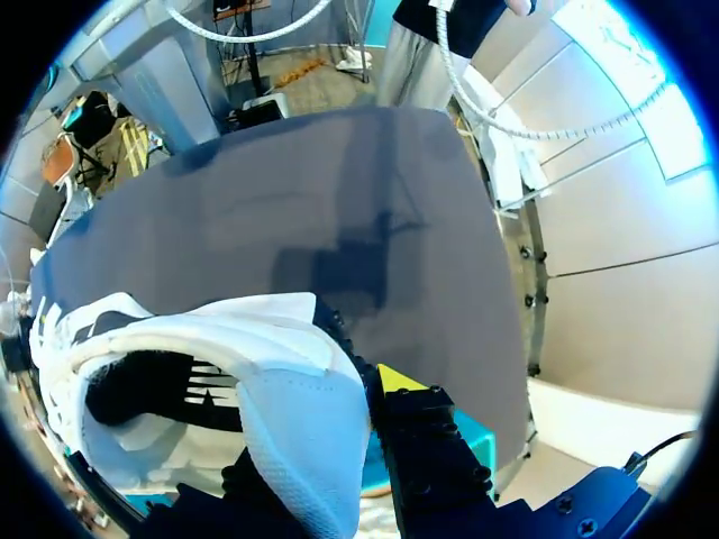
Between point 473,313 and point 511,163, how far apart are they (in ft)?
4.515

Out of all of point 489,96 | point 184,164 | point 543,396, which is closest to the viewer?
point 184,164

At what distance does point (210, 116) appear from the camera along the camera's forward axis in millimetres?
593

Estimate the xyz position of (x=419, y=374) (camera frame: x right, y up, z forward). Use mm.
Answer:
(112, -180, 394)

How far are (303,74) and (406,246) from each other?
69.42 inches

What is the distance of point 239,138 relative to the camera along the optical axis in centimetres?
39.0

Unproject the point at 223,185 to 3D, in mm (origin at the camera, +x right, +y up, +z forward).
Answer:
(-255, 169, 375)

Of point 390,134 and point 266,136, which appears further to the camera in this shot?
point 390,134

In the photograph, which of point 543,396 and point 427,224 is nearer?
point 427,224

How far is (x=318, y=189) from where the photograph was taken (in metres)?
0.404

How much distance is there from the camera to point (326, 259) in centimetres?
39.2

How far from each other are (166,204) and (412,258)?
19.81 inches

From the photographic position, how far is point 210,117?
23.45 inches

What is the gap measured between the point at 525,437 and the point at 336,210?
761 millimetres

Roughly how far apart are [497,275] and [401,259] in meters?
0.225

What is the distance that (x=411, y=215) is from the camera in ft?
1.405

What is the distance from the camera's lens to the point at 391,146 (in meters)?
0.440

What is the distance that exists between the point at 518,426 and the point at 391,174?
0.690m

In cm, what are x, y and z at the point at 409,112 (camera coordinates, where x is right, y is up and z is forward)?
(12.4, 38.7, 46.2)

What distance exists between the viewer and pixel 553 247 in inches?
48.50

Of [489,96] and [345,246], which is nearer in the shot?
[345,246]

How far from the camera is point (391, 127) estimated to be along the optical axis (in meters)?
0.447

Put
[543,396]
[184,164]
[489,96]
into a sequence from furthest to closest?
[489,96], [543,396], [184,164]
